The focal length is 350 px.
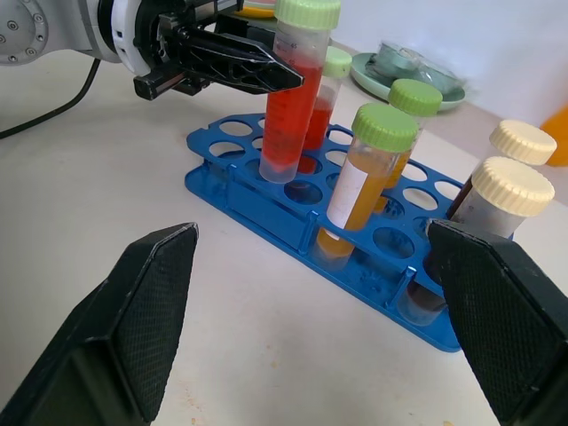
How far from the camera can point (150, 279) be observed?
70 mm

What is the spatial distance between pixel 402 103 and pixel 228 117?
0.146m

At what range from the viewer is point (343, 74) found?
252 millimetres

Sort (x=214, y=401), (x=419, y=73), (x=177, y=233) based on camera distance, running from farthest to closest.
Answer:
1. (x=419, y=73)
2. (x=214, y=401)
3. (x=177, y=233)

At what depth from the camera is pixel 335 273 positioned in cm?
25.0

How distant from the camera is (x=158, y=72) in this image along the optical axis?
202mm

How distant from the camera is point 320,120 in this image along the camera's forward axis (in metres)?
0.277

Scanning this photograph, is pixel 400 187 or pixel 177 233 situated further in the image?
pixel 400 187

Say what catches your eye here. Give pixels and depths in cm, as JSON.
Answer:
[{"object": "red test tube", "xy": [293, 98], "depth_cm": 20.6}]

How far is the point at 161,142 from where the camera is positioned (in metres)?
0.334

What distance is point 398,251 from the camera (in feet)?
0.753

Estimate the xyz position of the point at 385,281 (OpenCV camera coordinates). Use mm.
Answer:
(73, 49, 247)

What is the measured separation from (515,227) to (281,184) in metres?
0.142

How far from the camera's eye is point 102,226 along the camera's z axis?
0.246 m

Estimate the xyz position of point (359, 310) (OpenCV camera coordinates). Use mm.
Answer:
(53, 67, 239)

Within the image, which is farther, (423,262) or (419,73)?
(419,73)

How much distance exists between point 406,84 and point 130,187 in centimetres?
22.1

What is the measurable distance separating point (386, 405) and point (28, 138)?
1.124 ft
